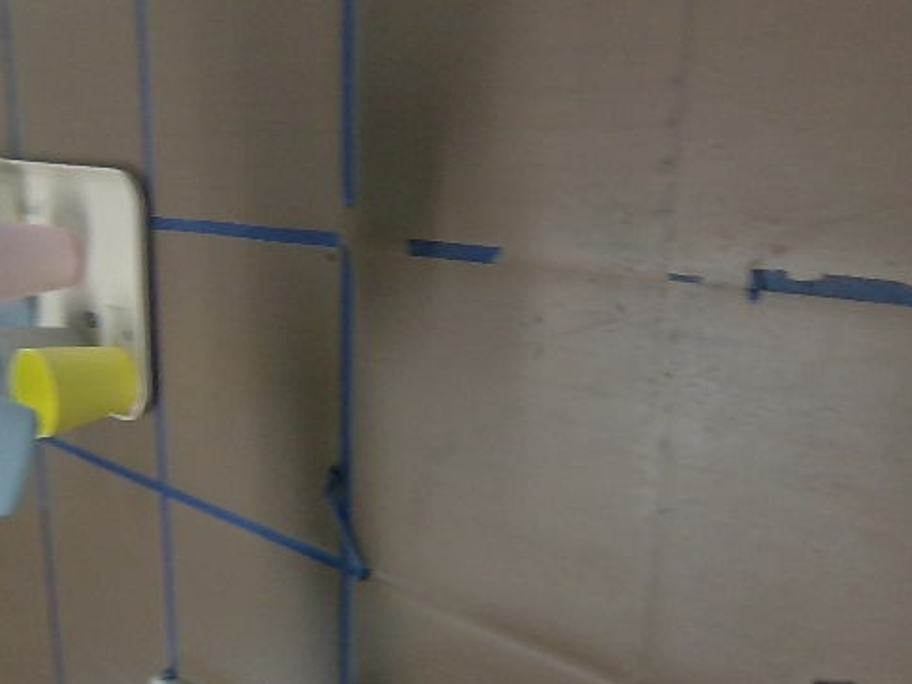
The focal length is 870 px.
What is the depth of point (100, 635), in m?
0.920
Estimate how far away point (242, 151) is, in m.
0.635
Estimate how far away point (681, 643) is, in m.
0.475
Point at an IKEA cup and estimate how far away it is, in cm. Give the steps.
Pixel: (76, 385)
Endpoints: (10, 391), (138, 391)
Span in pixels = 138 - 10 = 128 px
Actual span ≈ 10.5 cm
Depth = focal length × actual span / span in pixels = 870 × 10.5 / 128 = 71.4 cm
